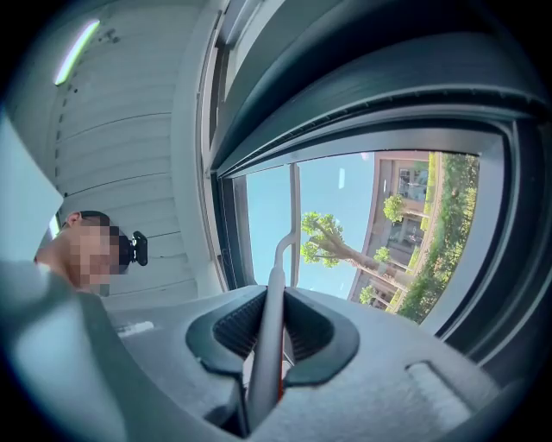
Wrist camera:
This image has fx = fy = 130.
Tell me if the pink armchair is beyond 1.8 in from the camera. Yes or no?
not found
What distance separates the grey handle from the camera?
2.9 in
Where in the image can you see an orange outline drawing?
can't see any orange outline drawing
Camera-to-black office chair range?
not visible
